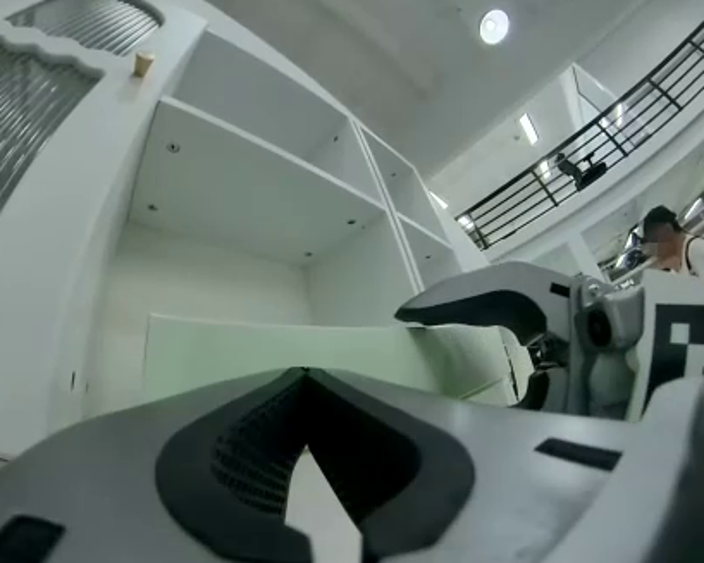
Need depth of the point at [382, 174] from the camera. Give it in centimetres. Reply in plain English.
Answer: About 77.4 cm.
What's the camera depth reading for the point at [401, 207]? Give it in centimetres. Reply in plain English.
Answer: It's about 78.6 cm away.
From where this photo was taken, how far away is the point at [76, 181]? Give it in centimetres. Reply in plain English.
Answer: About 10.1 cm from the camera.
